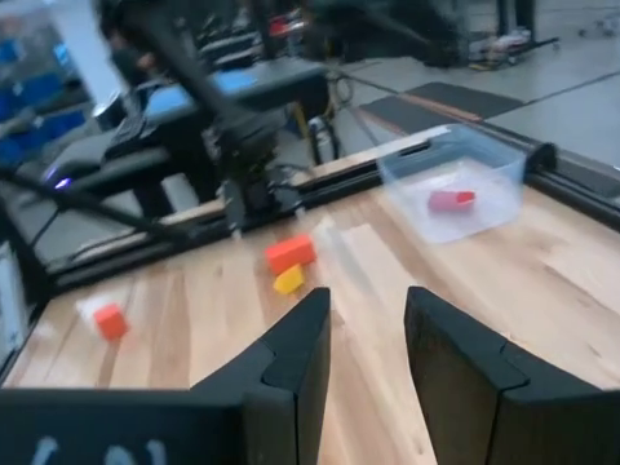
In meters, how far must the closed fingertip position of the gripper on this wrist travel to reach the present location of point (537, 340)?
0.319

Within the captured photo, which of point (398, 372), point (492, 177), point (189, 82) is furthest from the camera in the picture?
point (189, 82)

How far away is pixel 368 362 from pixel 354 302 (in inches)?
3.47

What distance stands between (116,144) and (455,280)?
37.56 inches

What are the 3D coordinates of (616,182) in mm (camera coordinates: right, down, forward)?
(1524, -247, 1995)

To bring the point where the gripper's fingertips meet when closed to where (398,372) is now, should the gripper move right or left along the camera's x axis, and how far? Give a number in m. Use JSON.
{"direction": "right", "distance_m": 0.063}

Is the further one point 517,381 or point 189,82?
point 189,82

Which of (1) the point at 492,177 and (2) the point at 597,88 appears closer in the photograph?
(1) the point at 492,177

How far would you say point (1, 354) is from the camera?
0.560 m

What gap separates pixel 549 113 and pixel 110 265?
3.153 m

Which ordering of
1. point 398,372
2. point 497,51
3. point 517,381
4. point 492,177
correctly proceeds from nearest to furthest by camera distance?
point 517,381
point 398,372
point 492,177
point 497,51

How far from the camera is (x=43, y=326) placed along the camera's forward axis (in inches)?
23.49

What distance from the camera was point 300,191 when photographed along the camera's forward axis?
2.356 ft

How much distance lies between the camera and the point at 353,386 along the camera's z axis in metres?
0.369

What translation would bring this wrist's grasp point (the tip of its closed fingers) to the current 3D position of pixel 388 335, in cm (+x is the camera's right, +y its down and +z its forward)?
(6.2, 8.2, 30.1)

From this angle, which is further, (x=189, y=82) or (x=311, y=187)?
(x=311, y=187)

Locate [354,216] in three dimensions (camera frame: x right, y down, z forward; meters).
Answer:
(0.068, -0.024, 0.632)

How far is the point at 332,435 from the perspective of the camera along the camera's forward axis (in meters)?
0.333

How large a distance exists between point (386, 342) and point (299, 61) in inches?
40.26

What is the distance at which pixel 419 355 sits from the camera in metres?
0.091

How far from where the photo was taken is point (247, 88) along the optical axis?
1054 mm

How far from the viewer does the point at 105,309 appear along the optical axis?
0.533m

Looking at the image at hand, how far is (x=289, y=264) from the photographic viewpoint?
541mm

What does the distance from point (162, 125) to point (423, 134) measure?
61.4 centimetres

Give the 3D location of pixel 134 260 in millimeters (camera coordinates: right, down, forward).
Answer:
(-275, 44, 669)

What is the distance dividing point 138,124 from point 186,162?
0.276 meters

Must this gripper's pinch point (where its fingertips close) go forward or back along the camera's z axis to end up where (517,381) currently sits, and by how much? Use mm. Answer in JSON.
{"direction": "back", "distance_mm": 49}
